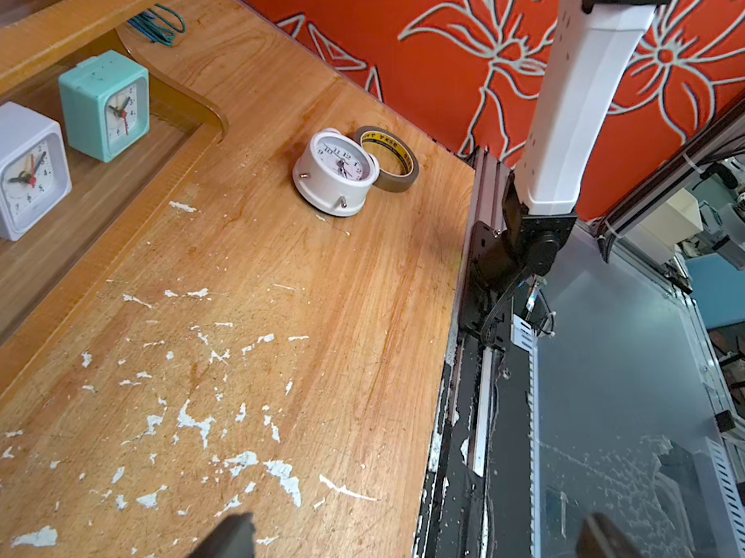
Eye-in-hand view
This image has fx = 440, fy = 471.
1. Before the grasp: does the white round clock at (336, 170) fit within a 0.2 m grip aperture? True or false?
true
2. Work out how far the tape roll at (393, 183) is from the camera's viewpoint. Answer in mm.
approx. 572 mm
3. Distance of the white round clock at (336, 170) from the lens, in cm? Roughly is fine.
approx. 48 cm
